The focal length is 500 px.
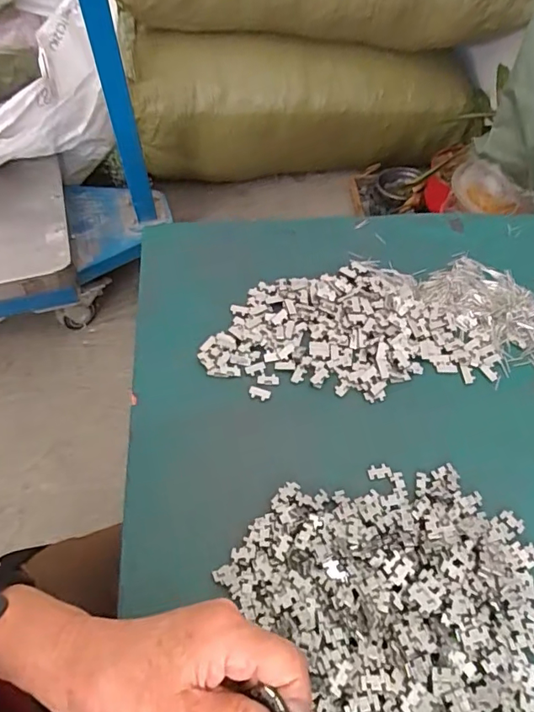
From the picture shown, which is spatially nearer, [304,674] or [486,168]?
[304,674]

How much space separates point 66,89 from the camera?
1289 mm

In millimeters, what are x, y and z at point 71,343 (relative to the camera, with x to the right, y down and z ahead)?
(-493, -33, 1279)

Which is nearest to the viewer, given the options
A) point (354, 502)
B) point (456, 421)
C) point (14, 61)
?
point (354, 502)

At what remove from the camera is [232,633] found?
0.822 ft

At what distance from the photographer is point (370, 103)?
139.8 cm

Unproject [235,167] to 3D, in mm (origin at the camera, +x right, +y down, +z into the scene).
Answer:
(-98, -591, 1555)

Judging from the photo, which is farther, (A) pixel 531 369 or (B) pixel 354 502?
(A) pixel 531 369

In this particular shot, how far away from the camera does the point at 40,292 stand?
1.100 meters

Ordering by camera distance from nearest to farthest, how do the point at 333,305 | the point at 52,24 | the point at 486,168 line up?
the point at 333,305 < the point at 486,168 < the point at 52,24

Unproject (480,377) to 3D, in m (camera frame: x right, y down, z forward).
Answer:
(0.186, 0.019, 0.429)

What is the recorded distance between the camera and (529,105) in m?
0.927

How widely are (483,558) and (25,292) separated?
1034mm

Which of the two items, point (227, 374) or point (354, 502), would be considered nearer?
point (354, 502)

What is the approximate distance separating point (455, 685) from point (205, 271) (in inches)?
14.51

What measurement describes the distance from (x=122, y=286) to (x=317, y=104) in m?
0.740

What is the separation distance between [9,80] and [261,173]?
0.722 metres

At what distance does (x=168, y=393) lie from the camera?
1.362ft

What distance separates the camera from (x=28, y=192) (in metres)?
1.284

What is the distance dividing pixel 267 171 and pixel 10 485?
114.0 cm

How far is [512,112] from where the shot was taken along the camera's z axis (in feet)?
3.185

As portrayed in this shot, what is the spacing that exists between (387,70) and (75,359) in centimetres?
113.4

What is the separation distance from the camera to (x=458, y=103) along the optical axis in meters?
1.424
